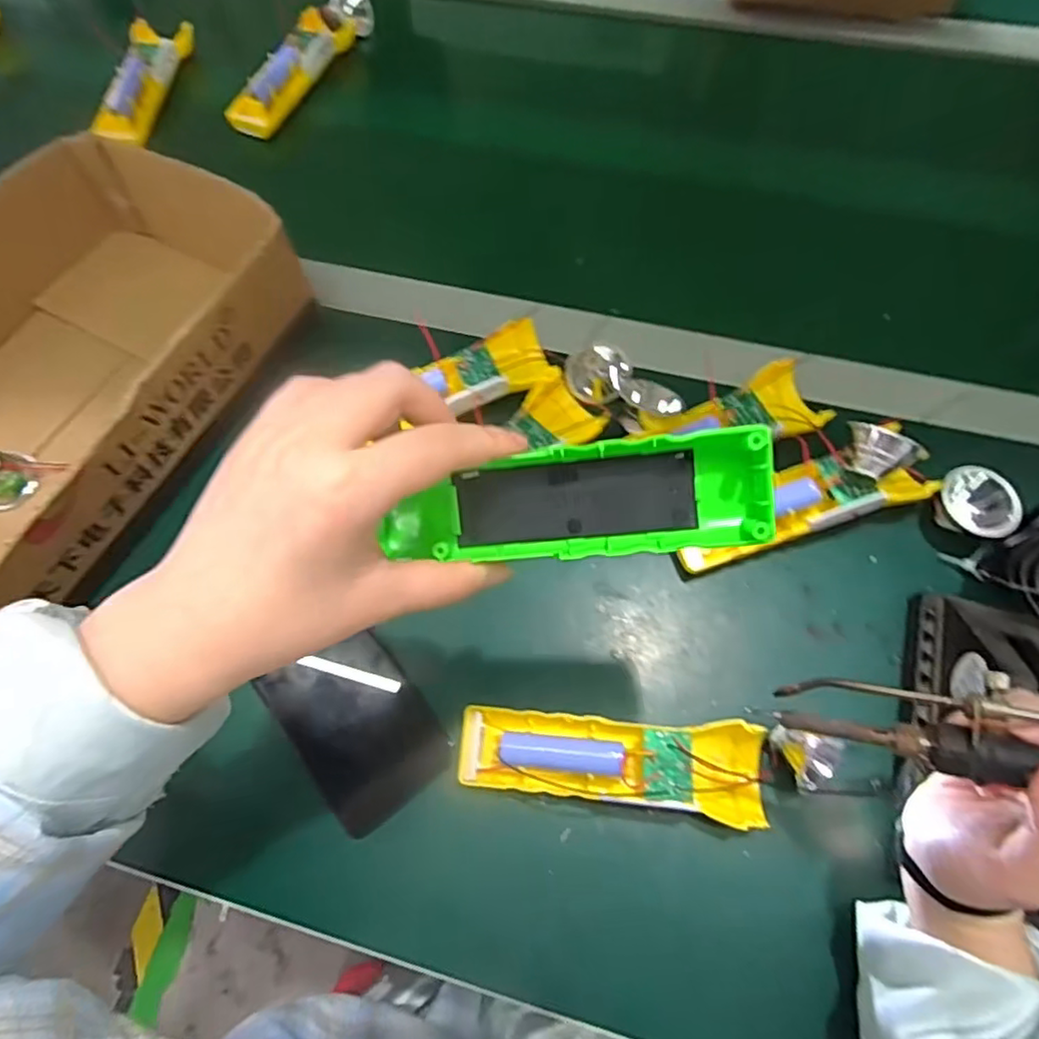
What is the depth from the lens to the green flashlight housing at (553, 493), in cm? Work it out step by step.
Edge pixels: (380, 523), (775, 483)
Actual size across the line of sight ≈ 15.1 cm
Size in the image = √((775 - 380)² + (523 - 483)²) = 397 px
Focal length ≈ 640 px
Depth = focal length × actual size / size in the image = 640 × 15.1 / 397 = 24.3 cm
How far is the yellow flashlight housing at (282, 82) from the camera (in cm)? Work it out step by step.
Edge pixels: (338, 15), (236, 132)
Actual size across the line of sight ≈ 15.0 cm
Size in the image = √((338 - 236)² + (132 - 15)²) = 155 px
Depth = focal length × actual size / size in the image = 640 × 15.0 / 155 = 61.9 cm
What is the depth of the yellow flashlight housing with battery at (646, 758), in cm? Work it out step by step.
Edge pixels: (458, 760), (761, 776)
Actual size across the line of sight ≈ 16.9 cm
Size in the image = √((761 - 458)² + (776 - 760)²) = 303 px
Depth = focal length × actual size / size in the image = 640 × 16.9 / 303 = 35.7 cm
